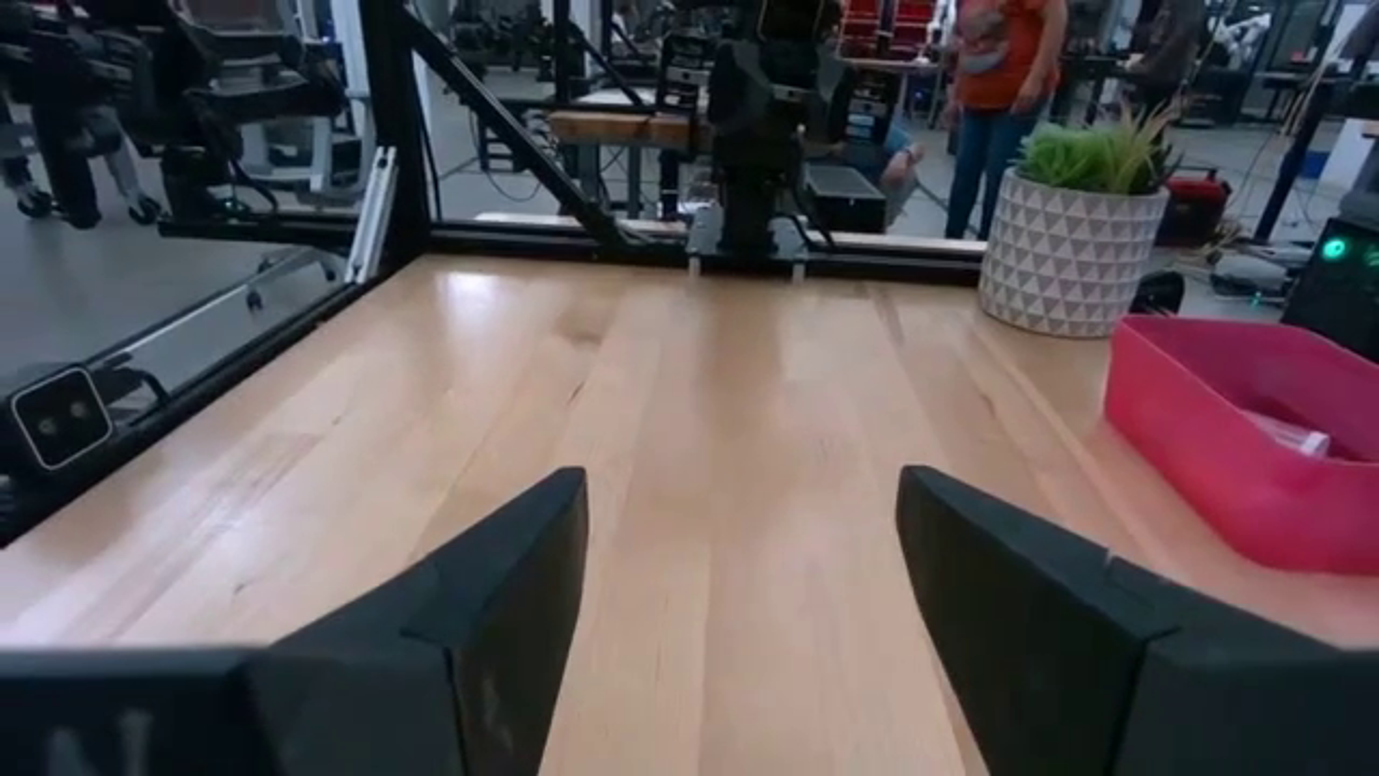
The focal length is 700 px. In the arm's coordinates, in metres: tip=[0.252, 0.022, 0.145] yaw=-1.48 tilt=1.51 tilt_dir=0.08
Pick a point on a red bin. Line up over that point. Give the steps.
Red bin: pixel (1285, 503)
Where the gripper would land: below the image
Offset right in the image: about 0.280 m
Offset up in the image: about 0.186 m
Image right, in the arm's axes = (cos(yaw), sin(yaw)) = (cos(-1.48), sin(-1.48)) = (0.091, -0.996)
Image up, in the arm's axes = (-sin(yaw), cos(yaw)) = (0.996, 0.091)
Move = offset right * image right + offset up * image up = 0.280 * (0.091, -0.996) + 0.186 * (0.996, 0.091) = (0.211, -0.262) m
Goal = tip + move = (0.252, 0.022) + (0.211, -0.262) = (0.463, -0.240) m
Length of the move = sqrt(0.211^2 + (-0.262)^2) = 0.336 m
Lined up before moving (within 0.02 m)? 0.336 >= 0.02, so no
